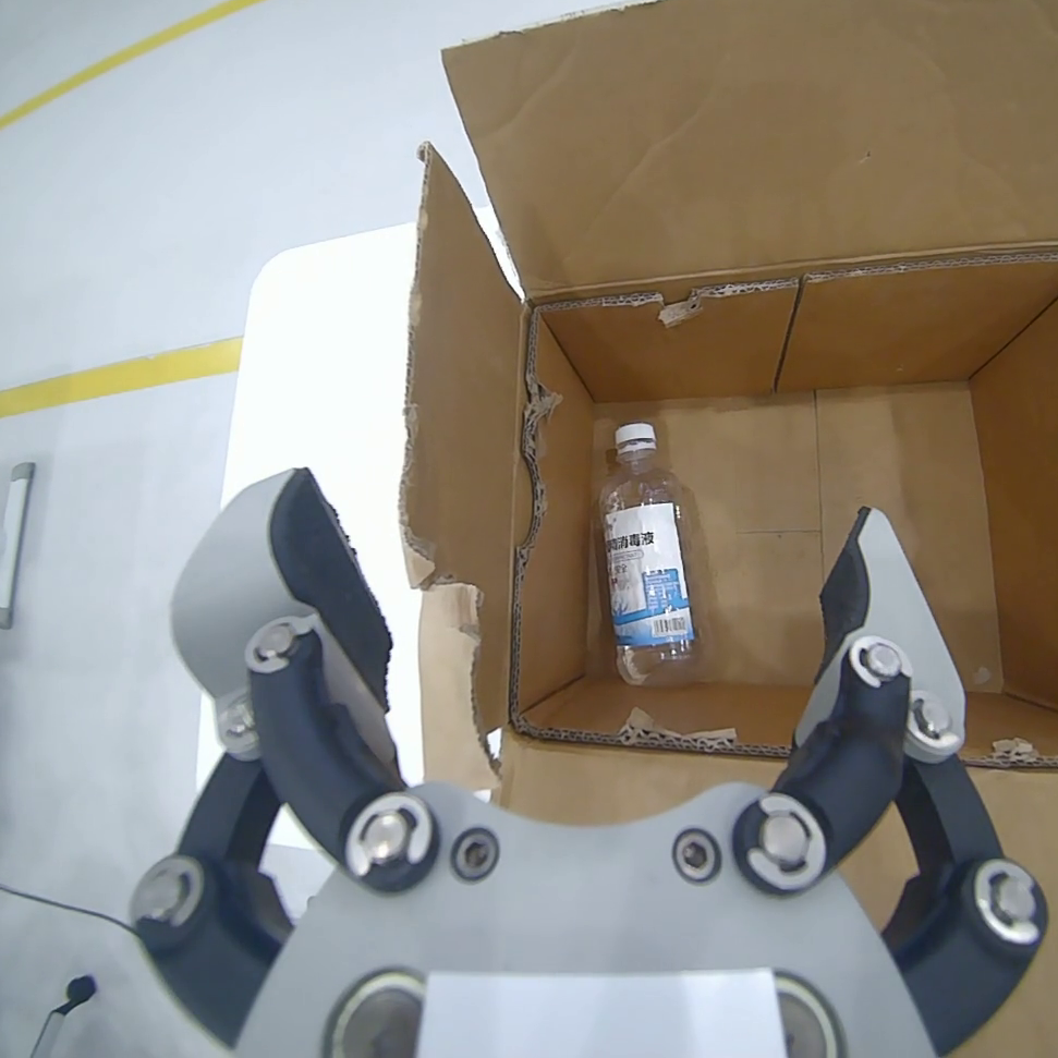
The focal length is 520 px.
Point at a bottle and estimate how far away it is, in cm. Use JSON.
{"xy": [641, 500], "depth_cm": 36.8}
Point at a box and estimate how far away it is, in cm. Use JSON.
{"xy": [815, 225], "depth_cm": 25.2}
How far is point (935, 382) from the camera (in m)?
0.387
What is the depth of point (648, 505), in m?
0.364
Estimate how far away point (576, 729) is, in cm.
25.8
